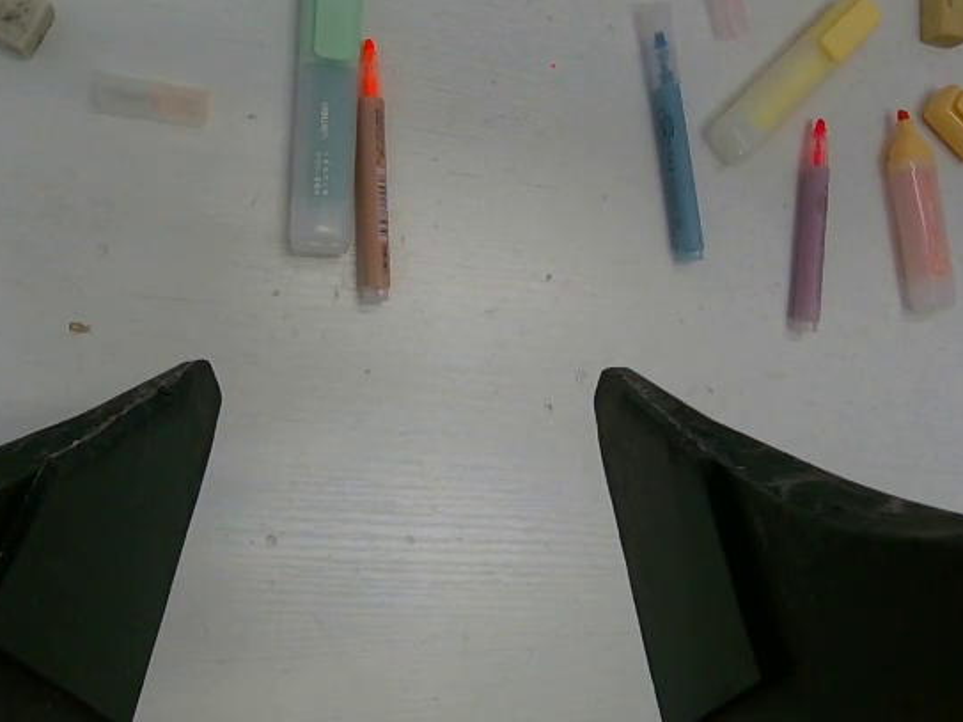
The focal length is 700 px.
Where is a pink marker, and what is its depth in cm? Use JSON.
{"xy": [814, 171], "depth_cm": 33.4}
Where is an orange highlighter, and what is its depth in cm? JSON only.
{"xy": [373, 215], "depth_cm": 27.2}
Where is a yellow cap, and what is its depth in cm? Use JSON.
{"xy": [960, 117], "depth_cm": 35.5}
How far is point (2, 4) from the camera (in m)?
0.238
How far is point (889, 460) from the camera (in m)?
0.345
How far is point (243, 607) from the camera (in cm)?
25.8
